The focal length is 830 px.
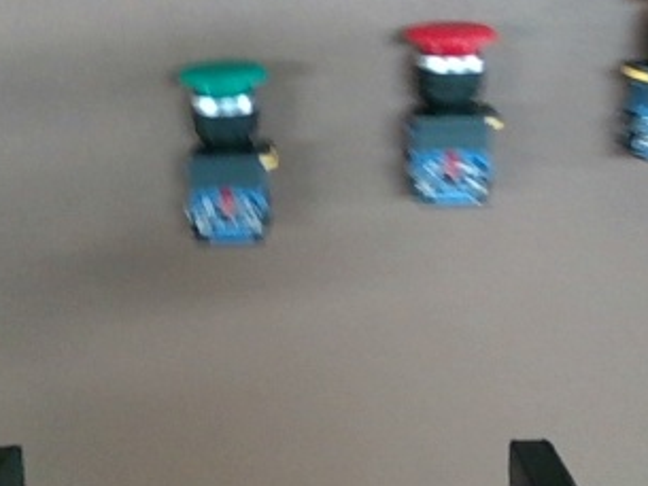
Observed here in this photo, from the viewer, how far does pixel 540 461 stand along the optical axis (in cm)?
14.1

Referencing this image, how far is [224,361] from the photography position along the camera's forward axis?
0.413 metres

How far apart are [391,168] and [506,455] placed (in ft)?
0.528

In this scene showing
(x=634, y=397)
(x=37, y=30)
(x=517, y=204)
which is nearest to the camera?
(x=37, y=30)

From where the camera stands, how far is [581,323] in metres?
0.404

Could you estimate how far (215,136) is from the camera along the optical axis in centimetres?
35.4

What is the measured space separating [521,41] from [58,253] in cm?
23.8

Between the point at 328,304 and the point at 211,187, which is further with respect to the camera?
the point at 328,304

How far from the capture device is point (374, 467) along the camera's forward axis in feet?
1.412

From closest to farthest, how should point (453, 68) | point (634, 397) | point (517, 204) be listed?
point (453, 68) < point (517, 204) < point (634, 397)

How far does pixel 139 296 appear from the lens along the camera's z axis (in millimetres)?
402

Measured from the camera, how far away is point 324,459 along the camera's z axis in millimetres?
429

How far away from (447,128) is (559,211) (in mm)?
78

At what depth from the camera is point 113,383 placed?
41.7 centimetres

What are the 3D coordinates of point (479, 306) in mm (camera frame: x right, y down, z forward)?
(75, 30, 402)

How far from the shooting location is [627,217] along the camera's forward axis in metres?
0.387

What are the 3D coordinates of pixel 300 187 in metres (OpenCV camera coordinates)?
(-0.011, -0.026, 0.384)

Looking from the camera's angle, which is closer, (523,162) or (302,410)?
(523,162)

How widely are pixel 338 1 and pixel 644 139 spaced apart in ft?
0.479

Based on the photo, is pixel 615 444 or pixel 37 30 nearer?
pixel 37 30

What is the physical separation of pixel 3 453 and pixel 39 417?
0.968 ft

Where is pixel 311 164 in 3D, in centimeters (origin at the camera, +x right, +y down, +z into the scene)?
(-0.6, -3.7, 38.1)

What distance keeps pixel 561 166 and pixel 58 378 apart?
266mm
